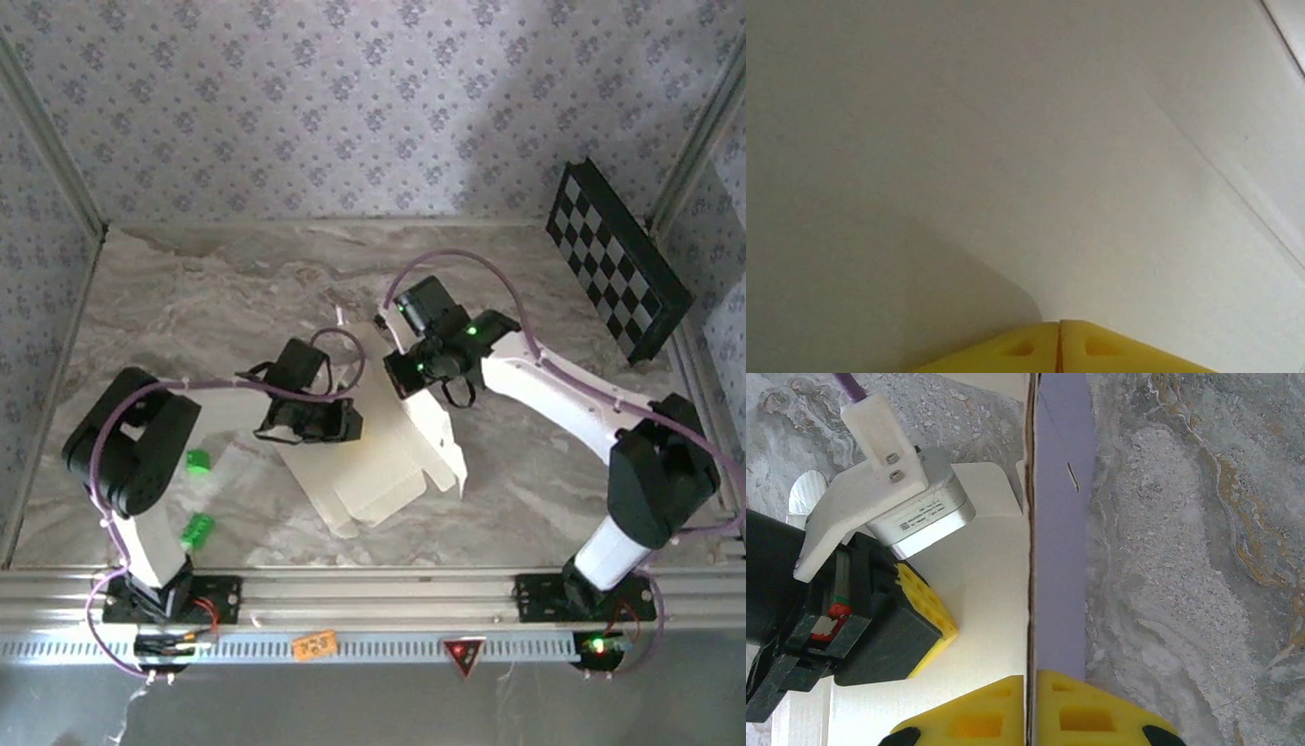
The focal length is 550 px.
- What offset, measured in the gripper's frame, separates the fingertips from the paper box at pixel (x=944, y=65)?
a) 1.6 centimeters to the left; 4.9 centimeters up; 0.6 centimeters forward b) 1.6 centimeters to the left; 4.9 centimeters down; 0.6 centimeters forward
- a
